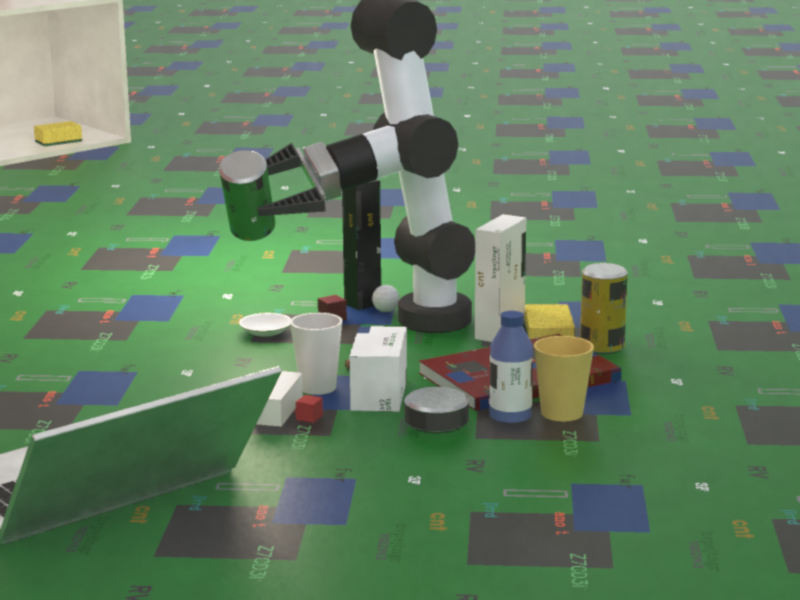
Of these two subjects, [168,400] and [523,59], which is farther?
[523,59]

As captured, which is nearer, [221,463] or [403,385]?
[221,463]

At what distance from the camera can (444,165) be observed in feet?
7.818

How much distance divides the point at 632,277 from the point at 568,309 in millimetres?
282

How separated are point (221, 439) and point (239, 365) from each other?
1.455 feet

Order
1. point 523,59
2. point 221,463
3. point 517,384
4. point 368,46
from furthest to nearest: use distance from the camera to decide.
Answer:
point 523,59
point 368,46
point 517,384
point 221,463

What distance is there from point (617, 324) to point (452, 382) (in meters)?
0.294

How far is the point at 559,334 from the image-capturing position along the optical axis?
2474 millimetres

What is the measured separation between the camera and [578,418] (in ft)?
7.272

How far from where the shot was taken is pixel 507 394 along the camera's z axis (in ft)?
7.198

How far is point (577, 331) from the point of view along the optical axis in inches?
100.13

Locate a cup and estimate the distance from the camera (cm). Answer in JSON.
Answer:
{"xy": [563, 375], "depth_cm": 217.9}

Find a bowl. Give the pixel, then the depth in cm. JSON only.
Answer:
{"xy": [265, 324], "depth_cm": 257.1}

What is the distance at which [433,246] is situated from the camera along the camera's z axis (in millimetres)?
2492

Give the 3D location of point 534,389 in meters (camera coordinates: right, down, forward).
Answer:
(0.184, 0.122, 2.281)

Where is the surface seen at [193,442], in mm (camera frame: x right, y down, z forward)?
(-241, 166, 1944)

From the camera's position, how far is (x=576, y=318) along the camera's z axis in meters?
2.601

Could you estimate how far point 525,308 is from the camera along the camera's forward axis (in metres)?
2.563

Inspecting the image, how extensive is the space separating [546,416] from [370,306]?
1.712ft
